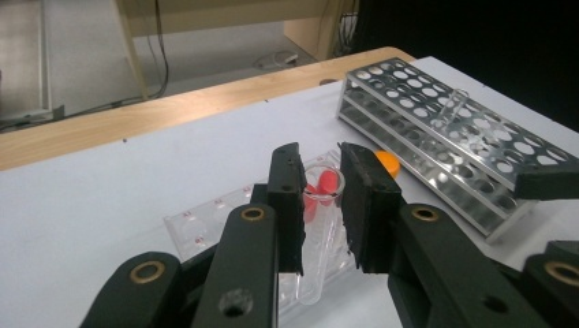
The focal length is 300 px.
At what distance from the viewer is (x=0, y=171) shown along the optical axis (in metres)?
0.33

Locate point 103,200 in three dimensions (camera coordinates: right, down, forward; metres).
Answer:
(-0.188, 0.036, 0.297)

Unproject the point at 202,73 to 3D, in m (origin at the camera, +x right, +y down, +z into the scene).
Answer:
(-0.538, -0.566, 1.838)

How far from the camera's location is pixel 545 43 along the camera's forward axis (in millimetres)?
889

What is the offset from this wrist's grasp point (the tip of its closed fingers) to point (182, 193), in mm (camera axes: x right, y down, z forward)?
(-123, 29, 201)

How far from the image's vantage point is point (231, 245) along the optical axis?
0.207 ft

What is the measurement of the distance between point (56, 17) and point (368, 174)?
10.049 ft

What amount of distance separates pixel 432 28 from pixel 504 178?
3.814 ft

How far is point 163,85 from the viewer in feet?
5.54

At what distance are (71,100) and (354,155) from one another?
1.89 meters

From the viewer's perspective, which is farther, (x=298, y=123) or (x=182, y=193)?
(x=298, y=123)

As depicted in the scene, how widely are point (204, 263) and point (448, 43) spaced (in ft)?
4.46

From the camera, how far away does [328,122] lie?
1.392ft

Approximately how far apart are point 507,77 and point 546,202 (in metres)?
0.86

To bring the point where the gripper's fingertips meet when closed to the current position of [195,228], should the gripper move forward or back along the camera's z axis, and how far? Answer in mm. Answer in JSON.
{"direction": "forward", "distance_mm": 94}

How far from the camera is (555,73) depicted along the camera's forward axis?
889mm

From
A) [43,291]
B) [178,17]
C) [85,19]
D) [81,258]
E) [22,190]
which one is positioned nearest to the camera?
[43,291]

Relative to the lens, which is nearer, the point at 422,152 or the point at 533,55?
the point at 422,152

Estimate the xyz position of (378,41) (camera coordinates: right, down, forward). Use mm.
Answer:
(444, -609, 1467)

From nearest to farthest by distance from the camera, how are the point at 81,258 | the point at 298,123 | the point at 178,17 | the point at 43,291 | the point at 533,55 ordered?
the point at 43,291
the point at 81,258
the point at 298,123
the point at 533,55
the point at 178,17

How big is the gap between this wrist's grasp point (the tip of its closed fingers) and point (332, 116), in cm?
33.5

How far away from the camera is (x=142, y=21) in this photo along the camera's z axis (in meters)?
1.30

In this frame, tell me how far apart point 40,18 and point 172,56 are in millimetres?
1205

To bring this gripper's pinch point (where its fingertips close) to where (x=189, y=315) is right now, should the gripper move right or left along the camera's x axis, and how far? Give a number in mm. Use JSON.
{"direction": "left", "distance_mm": 31}

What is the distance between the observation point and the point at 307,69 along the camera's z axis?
22.63 inches

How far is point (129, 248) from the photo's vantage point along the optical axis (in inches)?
10.39

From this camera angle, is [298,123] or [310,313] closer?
[310,313]
